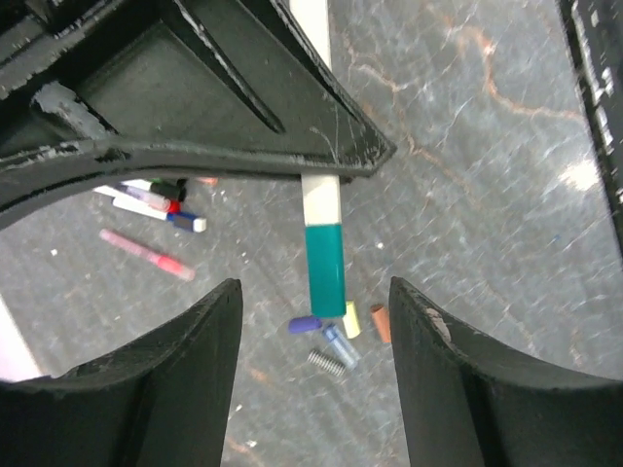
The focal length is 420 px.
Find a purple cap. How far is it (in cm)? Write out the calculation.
Pixel: (297, 328)
Opposite edges: (288, 326), (321, 322)
Apparent span = √((321 − 288)² + (326 − 322)²) = 33 px
Real span ≈ 3.2 cm
Depth = focal length × real span ÷ apparent span = 420 × 3.2 ÷ 33 = 40.7 cm
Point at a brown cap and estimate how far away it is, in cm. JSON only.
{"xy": [378, 308], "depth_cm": 36.2}
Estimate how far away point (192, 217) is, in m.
0.400
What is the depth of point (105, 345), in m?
0.516
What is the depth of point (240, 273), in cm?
40.7
